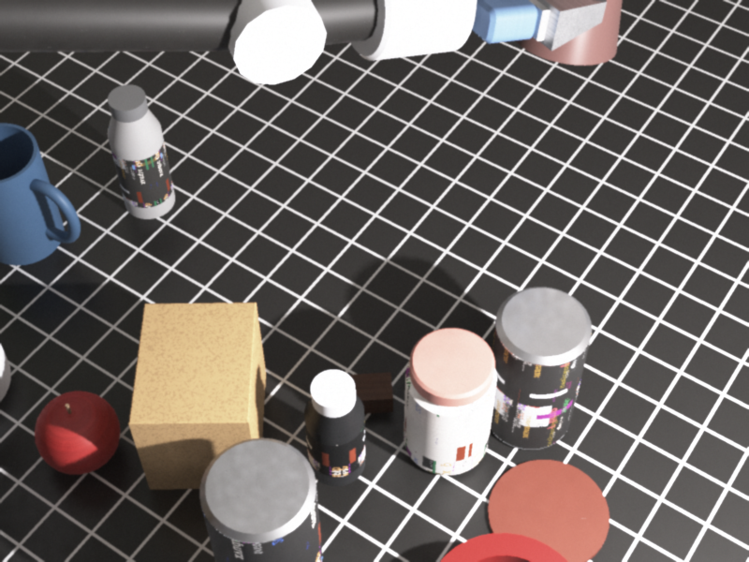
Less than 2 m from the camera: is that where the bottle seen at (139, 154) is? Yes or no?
yes
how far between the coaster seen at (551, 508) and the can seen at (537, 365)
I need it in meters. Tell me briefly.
0.124 m
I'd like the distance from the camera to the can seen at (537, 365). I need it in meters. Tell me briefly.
Roughly 0.808 m.
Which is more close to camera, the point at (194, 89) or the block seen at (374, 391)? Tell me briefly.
The block seen at (374, 391) is nearer.
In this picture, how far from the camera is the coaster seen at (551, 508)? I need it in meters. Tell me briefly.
0.867 m from the camera.
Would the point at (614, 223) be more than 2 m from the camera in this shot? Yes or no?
no
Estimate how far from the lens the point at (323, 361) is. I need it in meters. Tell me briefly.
It's roughly 0.950 m from the lens.
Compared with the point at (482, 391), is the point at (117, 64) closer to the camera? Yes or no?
no
